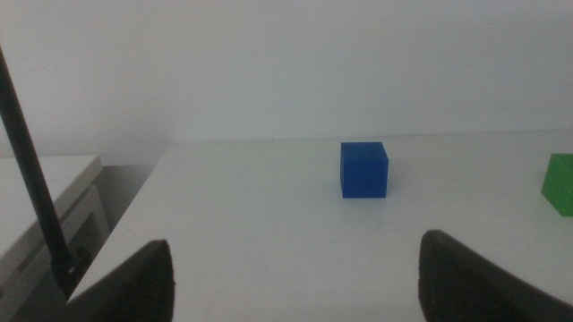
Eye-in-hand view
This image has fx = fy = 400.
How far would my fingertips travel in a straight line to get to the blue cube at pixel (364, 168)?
356 mm

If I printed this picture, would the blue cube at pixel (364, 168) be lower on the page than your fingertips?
no

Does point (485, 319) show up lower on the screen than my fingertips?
yes

